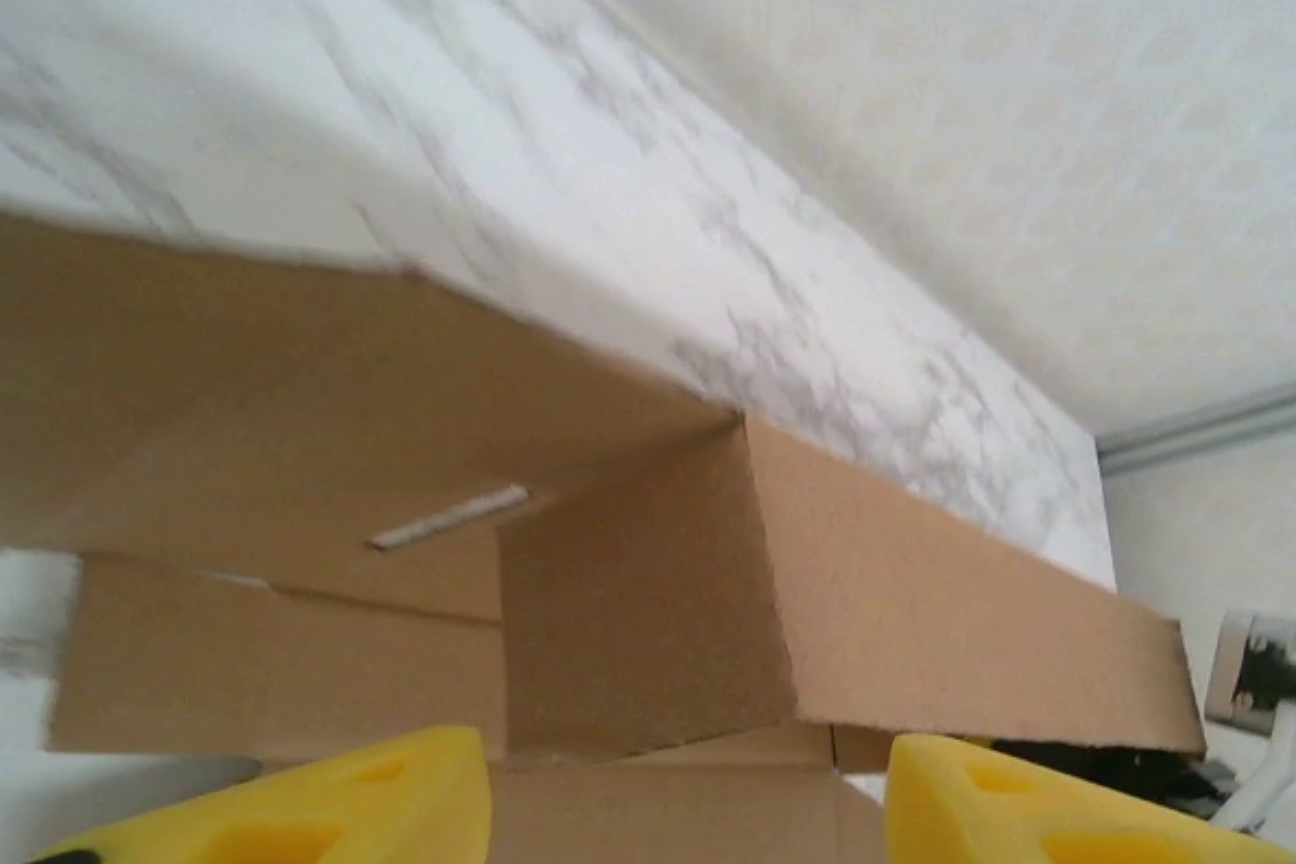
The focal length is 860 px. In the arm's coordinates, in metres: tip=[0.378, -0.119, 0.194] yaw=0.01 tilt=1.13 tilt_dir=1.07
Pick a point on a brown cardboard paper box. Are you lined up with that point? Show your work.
Brown cardboard paper box: at (697, 577)
Going straight down, the gripper lands at: (176, 810)
Gap right in the image ≈ 0.022 m
Gap up in the image ≈ 0.033 m
Image right, in the arm's axes = (cos(yaw), sin(yaw)) = (cos(0.01), sin(0.01)) = (1.000, 0.010)
Image up, in the arm's axes = (-sin(yaw), cos(yaw)) = (-0.010, 1.000)
Move = gap right × image right + gap up × image up = 0.022 × (1.000, 0.010) + 0.033 × (-0.010, 1.000) = (0.022, 0.033) m
Goal = tip + move = (0.378, -0.119) + (0.022, 0.033) = (0.400, -0.086) m
Length of the move = √(0.022² + 0.033²) = 0.040 m
Lined up (within 0.02 m)? 0.040 ≥ 0.02, so no
